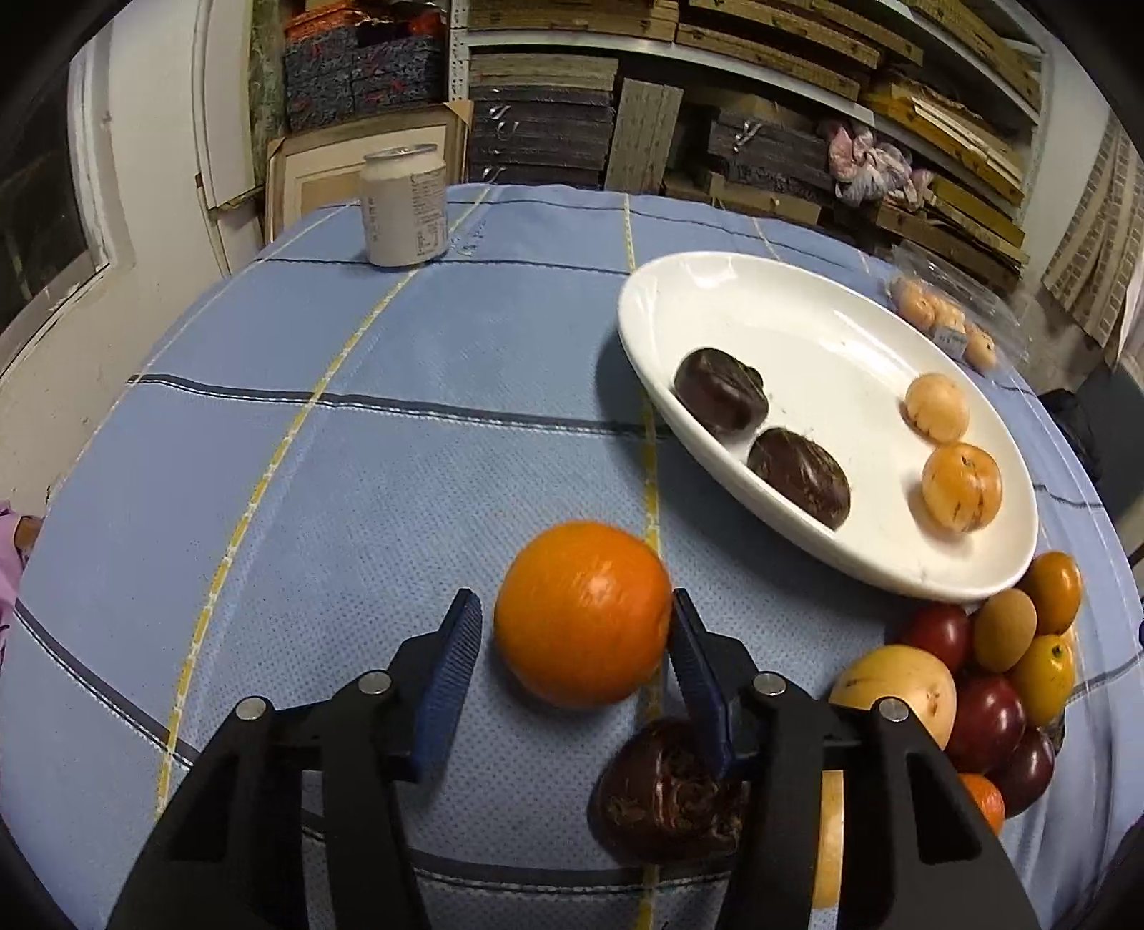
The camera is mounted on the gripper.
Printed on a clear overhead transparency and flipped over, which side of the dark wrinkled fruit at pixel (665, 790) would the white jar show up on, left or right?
right
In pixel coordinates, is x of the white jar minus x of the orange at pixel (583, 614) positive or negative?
negative
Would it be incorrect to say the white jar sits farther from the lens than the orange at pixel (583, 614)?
no
